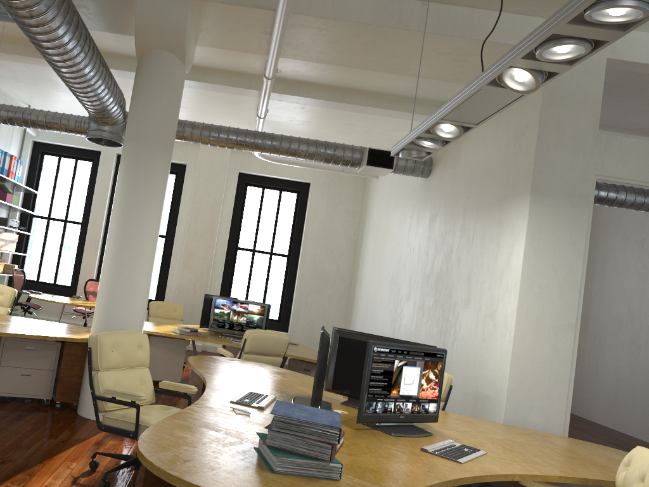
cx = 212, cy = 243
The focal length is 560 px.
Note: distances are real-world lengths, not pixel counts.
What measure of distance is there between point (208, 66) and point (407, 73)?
2.76 meters

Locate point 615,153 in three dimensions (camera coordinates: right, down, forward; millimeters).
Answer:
(3725, -834, 5188)

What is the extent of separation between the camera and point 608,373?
10519 mm

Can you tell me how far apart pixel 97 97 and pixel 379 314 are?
5.90 metres

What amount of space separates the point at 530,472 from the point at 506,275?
2709 millimetres

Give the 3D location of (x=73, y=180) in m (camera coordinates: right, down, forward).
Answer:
(-3.13, -1.42, 12.66)

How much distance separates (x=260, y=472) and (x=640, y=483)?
5.98 feet

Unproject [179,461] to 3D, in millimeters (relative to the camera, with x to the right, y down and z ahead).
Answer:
(-136, 908, 2345)

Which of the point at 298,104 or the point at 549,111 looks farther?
the point at 298,104

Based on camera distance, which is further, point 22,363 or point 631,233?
point 631,233

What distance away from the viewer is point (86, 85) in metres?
6.04

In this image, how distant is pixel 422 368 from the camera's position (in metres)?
3.74

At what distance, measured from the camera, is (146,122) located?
18.4 feet

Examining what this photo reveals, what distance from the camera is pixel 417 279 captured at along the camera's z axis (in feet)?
25.9

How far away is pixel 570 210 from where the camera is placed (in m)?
5.16

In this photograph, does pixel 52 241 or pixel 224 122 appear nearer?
pixel 224 122

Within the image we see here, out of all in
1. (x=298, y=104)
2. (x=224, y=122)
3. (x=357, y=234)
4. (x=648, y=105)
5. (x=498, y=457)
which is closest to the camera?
(x=498, y=457)

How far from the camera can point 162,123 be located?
5.65 meters

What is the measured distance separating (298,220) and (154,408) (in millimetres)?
8691

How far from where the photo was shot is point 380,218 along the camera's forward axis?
10.5 meters

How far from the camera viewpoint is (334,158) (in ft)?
26.6

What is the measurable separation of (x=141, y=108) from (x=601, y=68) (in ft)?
14.3

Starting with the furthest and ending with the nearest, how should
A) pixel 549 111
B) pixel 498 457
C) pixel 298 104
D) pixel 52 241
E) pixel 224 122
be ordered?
pixel 52 241
pixel 224 122
pixel 298 104
pixel 549 111
pixel 498 457
